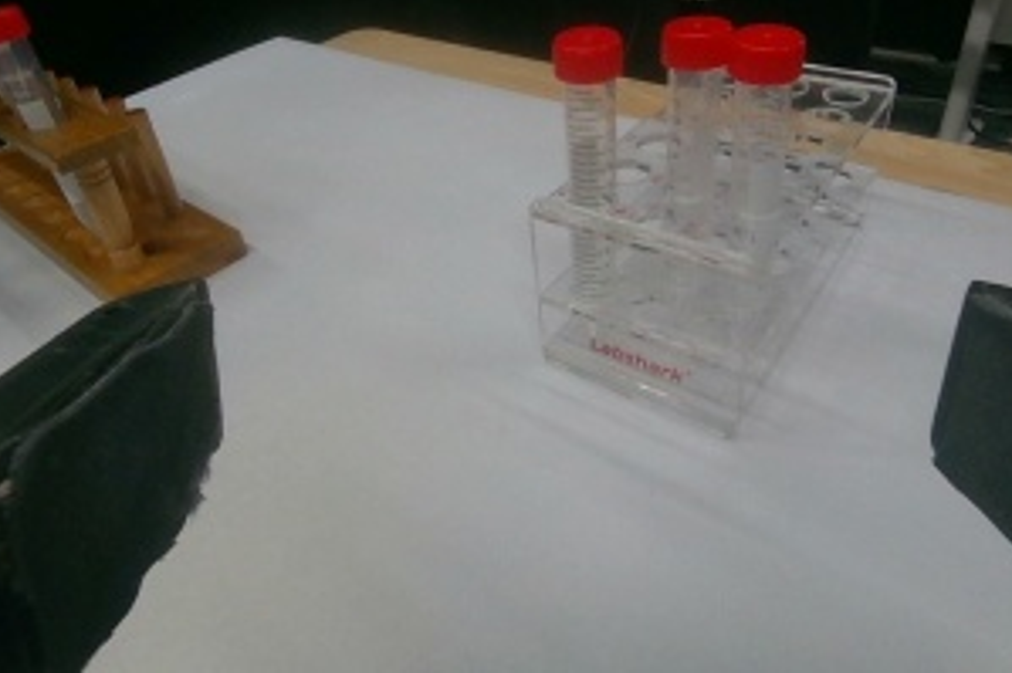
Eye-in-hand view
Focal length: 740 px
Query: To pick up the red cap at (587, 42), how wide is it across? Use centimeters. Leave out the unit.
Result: 2.0
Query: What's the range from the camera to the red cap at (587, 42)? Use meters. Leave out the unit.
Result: 0.219
